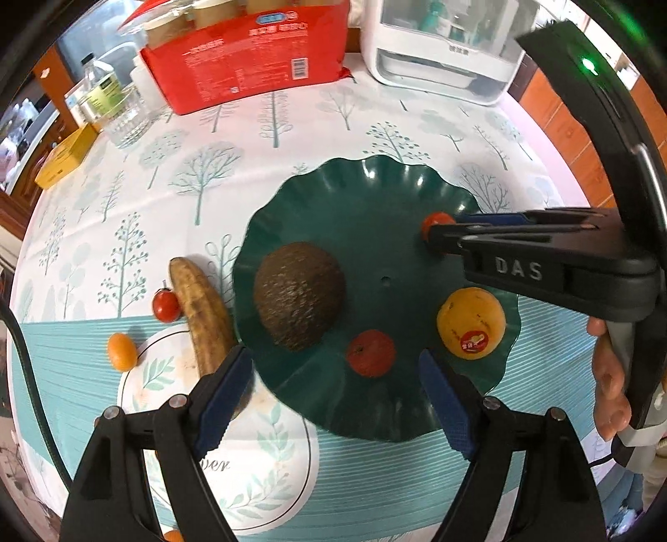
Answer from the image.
<question>I want to know how far the dark green wavy plate at (366,187) is from the camera. Answer in m. Reply in plain English.</question>
<answer>0.225 m from the camera.</answer>
<question>What is the distance between the camera and the sticker at (475,341) (m)? Reply in plain English.</question>
<answer>That's 0.148 m.</answer>
<question>From the camera, how far is the cherry tomato at (165,305) (m)? Reply in plain English.</question>
<answer>Roughly 0.181 m.</answer>
<question>What depth would a depth sensor at the camera report for the browned banana at (200,317) (m)? Reply in plain English.</question>
<answer>The camera is 0.168 m from the browned banana at (200,317).</answer>
